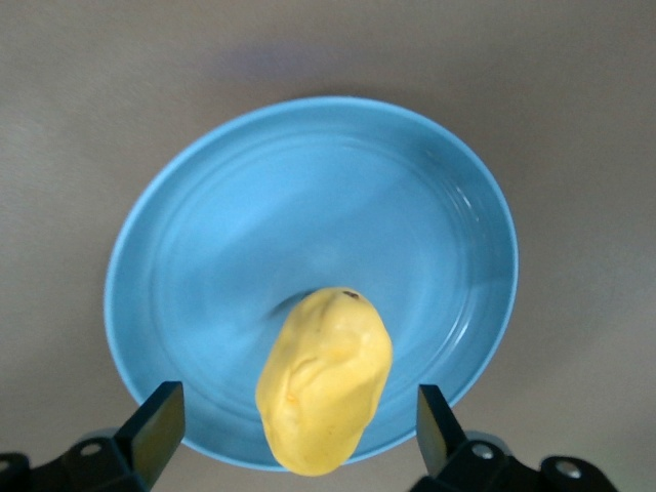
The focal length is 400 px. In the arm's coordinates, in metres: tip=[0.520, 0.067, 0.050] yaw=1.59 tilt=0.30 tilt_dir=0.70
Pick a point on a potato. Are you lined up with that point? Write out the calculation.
Potato: pixel (323, 385)
Spot straight below the gripper: (301, 379)
Gap right in the picture ≈ 0.009 m
Gap up in the picture ≈ -0.002 m
Picture right, in the arm's axes = (cos(yaw), sin(yaw)) = (cos(1.59), sin(1.59)) = (-0.019, 1.000)
Picture up, in the arm's axes = (-sin(yaw), cos(yaw)) = (-1.000, -0.019)
Move = gap right × picture right + gap up × picture up = 0.009 × (-0.019, 1.000) + (-0.002) × (-1.000, -0.019) = (0.002, 0.009) m
Target = tip + move = (0.520, 0.067) + (0.002, 0.009) = (0.522, 0.076) m
Length of the move = √(0.002² + 0.009²) = 0.009 m
Lined up (within 0.02 m)? 0.009 < 0.02, so yes
